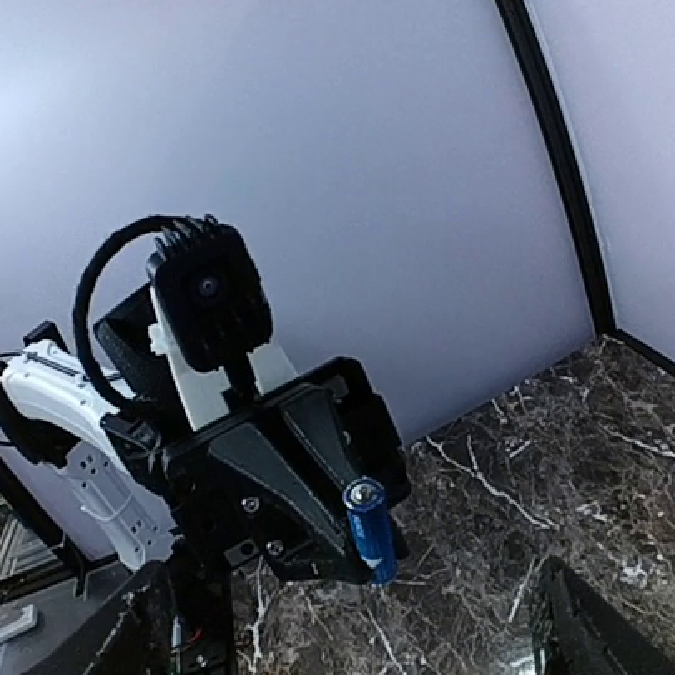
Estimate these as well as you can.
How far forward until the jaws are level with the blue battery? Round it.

5 cm

